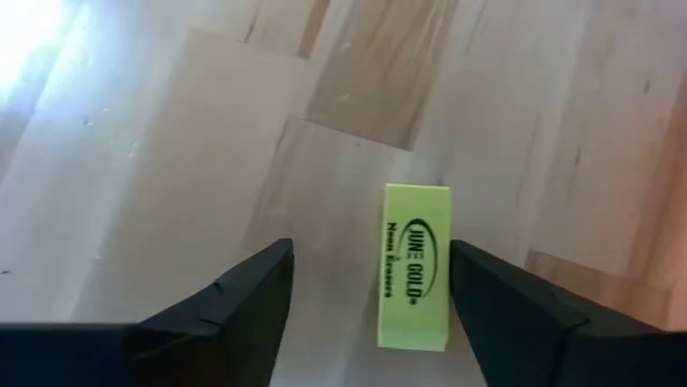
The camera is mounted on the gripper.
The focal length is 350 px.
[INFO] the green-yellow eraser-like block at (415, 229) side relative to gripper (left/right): right
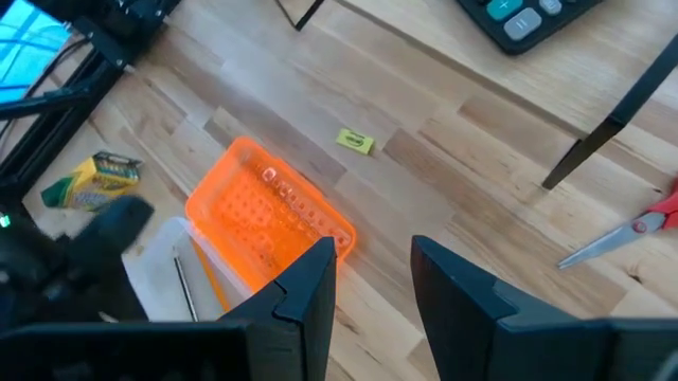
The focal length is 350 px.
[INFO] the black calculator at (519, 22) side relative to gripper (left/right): right
